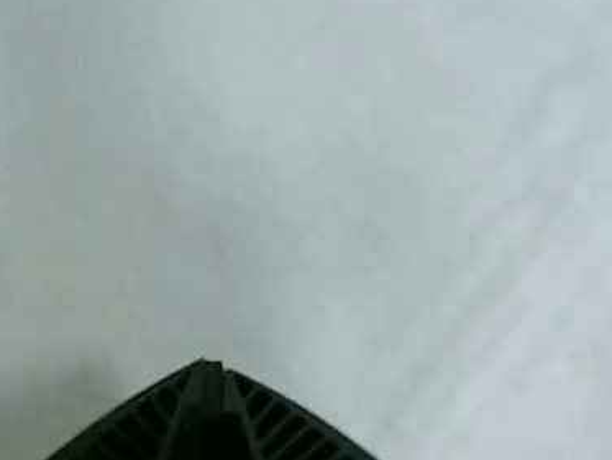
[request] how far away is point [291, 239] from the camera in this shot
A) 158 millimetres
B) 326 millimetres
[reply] A
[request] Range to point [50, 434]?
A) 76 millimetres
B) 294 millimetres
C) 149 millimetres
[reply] C
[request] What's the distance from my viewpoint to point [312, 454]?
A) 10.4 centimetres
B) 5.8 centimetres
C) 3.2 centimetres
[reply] A
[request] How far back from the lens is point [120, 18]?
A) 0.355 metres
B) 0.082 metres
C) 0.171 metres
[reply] C
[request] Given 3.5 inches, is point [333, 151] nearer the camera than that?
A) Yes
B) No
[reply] B
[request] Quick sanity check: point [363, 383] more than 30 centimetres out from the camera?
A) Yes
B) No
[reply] B
